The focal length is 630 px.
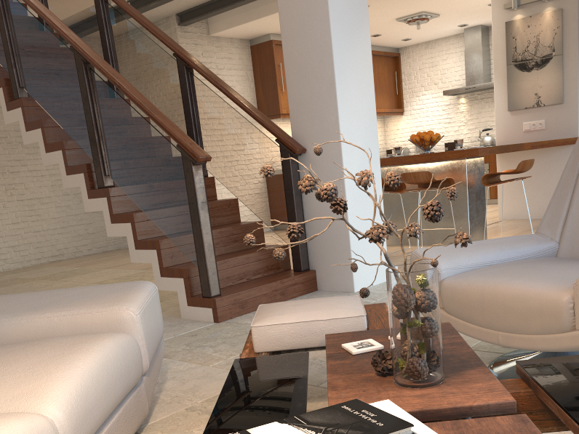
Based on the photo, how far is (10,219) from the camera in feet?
28.4

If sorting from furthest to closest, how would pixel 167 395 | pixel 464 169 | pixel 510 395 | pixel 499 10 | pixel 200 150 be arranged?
pixel 499 10 → pixel 464 169 → pixel 200 150 → pixel 167 395 → pixel 510 395

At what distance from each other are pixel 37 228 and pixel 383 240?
8345 mm

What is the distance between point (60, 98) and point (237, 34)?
484 centimetres

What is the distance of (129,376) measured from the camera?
2.15 m

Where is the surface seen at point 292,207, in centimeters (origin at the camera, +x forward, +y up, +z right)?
(471, 6, 3)

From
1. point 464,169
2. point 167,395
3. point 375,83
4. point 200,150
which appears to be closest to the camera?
point 167,395

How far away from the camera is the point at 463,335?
3146mm

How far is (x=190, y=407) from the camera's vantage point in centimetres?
255

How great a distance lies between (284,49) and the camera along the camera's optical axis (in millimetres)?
4705

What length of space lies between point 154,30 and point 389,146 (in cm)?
751

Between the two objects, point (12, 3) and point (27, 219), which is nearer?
point (12, 3)

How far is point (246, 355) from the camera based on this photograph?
85.3 inches

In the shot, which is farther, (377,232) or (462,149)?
(462,149)

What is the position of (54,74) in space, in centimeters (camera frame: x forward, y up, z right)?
(500, 103, -174)

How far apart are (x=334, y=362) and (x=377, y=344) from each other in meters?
0.16

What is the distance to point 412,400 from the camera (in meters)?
1.35

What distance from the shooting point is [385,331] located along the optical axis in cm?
196

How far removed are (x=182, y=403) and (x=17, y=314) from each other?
0.74m

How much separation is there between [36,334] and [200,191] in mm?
1842

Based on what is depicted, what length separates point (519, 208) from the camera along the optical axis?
26.1 feet

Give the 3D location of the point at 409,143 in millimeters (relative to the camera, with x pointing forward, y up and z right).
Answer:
(12077, 1334, 2223)

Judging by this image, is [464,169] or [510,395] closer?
[510,395]
